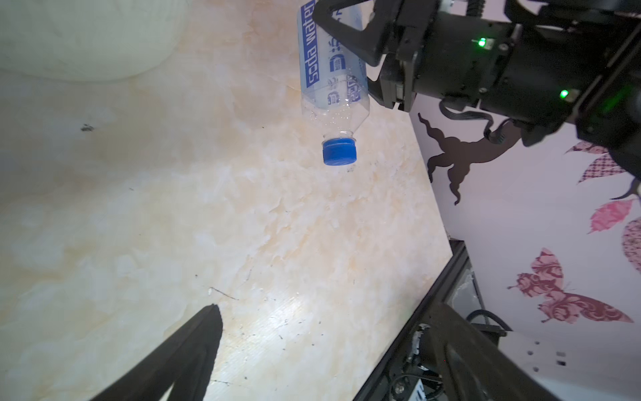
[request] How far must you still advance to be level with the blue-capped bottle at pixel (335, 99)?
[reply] 0.151 metres or so.
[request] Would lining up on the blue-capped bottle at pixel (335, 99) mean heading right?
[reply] Yes
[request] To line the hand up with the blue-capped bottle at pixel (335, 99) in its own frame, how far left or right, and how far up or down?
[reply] The gripper should go 0.012 metres right and 0.066 metres up.
